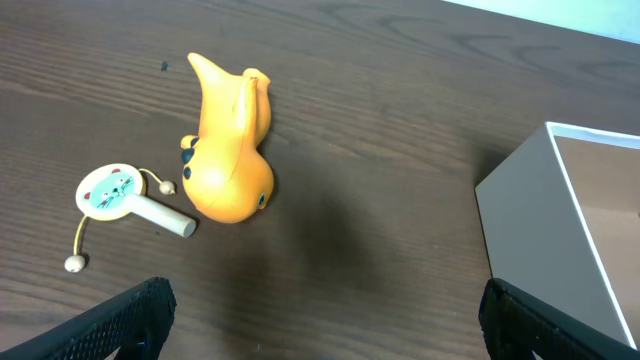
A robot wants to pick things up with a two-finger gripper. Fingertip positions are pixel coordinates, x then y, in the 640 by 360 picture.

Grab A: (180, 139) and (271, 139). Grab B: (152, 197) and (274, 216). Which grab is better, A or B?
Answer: A

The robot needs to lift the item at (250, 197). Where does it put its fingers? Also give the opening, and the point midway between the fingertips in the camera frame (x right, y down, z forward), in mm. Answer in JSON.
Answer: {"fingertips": [[184, 135], [269, 134]], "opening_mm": 68, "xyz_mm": [-77, -37, 265]}

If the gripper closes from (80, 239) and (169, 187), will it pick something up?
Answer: No

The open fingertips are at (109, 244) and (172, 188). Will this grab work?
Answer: No

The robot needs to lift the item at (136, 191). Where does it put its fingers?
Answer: [[84, 227], [154, 175]]

